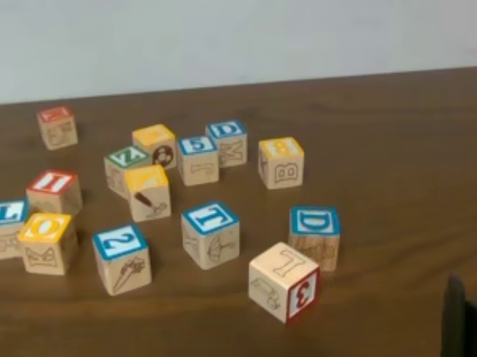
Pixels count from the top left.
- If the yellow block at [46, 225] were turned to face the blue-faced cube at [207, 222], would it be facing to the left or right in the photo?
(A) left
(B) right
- B
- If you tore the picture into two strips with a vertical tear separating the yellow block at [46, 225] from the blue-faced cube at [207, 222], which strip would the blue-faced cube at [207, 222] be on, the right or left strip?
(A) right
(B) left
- A
